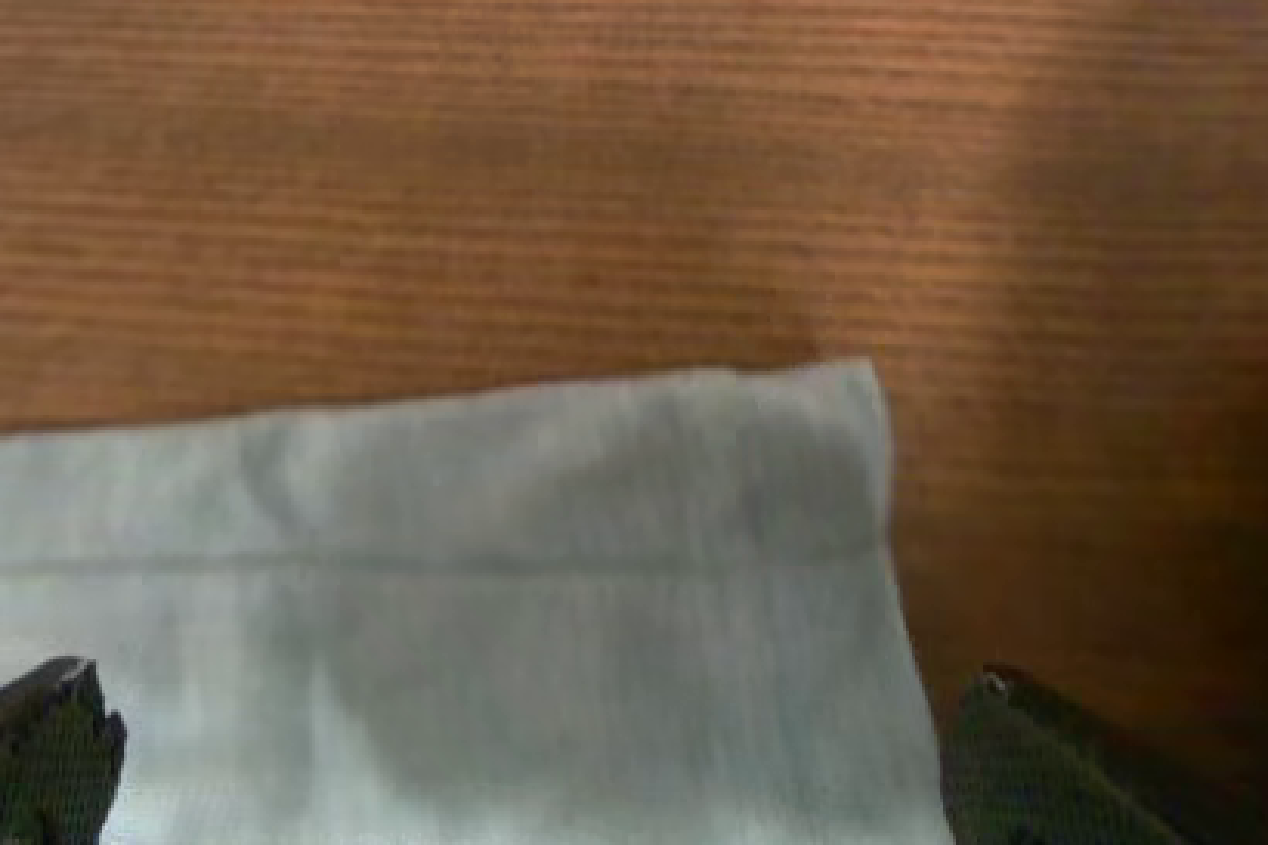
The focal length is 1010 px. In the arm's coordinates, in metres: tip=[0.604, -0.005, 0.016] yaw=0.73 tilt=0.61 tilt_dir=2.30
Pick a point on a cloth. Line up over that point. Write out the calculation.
Cloth: at (487, 629)
Where the gripper would land: (527, 682)
Gap right in the image ~ -0.005 m
Gap up in the image ~ 0.006 m
Image right, in the arm's axes = (cos(yaw), sin(yaw)) = (cos(0.73), sin(0.73)) = (0.745, 0.667)
Image up, in the arm's axes = (-sin(yaw), cos(yaw)) = (-0.667, 0.745)
Move = gap right * image right + gap up * image up = -0.005 * (0.745, 0.667) + 0.006 * (-0.667, 0.745) = (-0.008, 0.001) m
Goal = tip + move = (0.604, -0.005) + (-0.008, 0.001) = (0.596, -0.004) m
Distance to move = sqrt((-0.008)**2 + 0.001**2) = 0.008 m
Lined up before the move (within 0.02 m)? 0.008 < 0.02, so yes
